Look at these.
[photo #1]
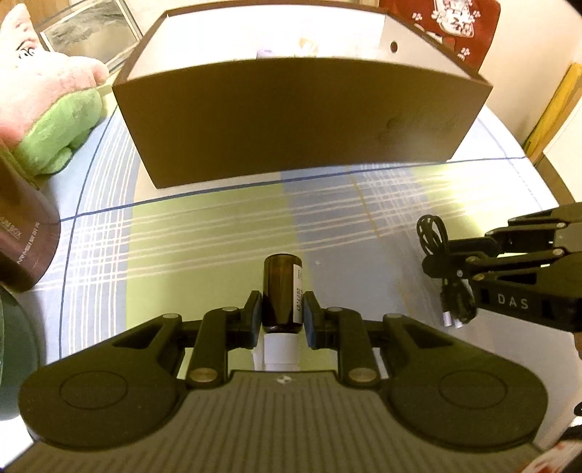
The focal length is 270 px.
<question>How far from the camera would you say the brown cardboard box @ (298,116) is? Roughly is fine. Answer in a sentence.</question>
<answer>The brown cardboard box @ (298,116) appears at a camera distance of 8 in.</answer>
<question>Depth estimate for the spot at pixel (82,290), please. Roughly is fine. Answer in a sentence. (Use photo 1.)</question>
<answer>The distance between the camera and the spot at pixel (82,290) comes out to 7 in.</answer>
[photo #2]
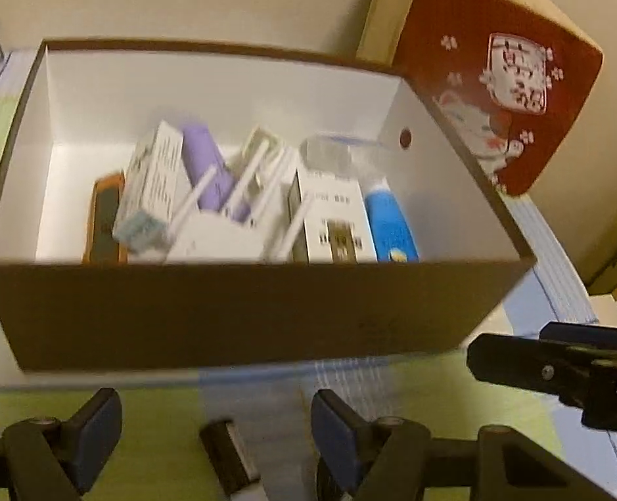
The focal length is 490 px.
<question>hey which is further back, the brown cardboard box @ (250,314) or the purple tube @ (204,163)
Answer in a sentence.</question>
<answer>In this photo, of the brown cardboard box @ (250,314) and the purple tube @ (204,163), the more distant one is the purple tube.</answer>
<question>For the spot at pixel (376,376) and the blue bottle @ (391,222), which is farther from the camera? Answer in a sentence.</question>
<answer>Between the spot at pixel (376,376) and the blue bottle @ (391,222), the one lying at greater depth is the blue bottle @ (391,222).</answer>
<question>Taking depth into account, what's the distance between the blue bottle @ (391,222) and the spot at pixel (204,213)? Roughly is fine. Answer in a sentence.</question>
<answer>The distance separating the blue bottle @ (391,222) and the spot at pixel (204,213) is roughly 7 in.</answer>
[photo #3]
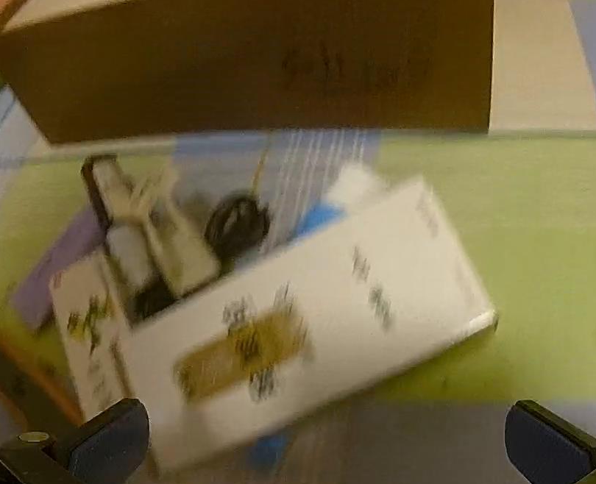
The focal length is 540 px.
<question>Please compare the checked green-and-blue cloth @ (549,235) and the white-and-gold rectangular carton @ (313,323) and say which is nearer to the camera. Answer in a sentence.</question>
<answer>Depth-wise, of the checked green-and-blue cloth @ (549,235) and the white-and-gold rectangular carton @ (313,323), the nearer is the white-and-gold rectangular carton.</answer>
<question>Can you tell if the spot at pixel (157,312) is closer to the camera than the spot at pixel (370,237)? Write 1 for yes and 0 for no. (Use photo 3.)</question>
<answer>0</answer>
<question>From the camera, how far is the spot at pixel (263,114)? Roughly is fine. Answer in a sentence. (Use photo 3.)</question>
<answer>The z-distance from the camera to the spot at pixel (263,114) is 14 in.</answer>
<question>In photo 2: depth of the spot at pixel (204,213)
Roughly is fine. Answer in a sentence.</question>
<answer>Measured from the camera, the spot at pixel (204,213) is 13 in away.</answer>
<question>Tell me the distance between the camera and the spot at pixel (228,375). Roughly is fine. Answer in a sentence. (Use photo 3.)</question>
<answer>Looking through the camera, the spot at pixel (228,375) is about 8 in away.</answer>
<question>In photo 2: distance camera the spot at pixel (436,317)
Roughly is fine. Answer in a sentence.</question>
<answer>Seen from the camera, the spot at pixel (436,317) lies at a depth of 13 in.</answer>
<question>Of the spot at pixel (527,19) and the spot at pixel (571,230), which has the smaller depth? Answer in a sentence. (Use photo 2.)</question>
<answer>Between the spot at pixel (527,19) and the spot at pixel (571,230), the one more in the foreground is the spot at pixel (527,19).</answer>
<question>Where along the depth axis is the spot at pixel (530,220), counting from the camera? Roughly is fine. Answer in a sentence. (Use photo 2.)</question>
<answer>The spot at pixel (530,220) has a depth from the camera of 22 in.</answer>
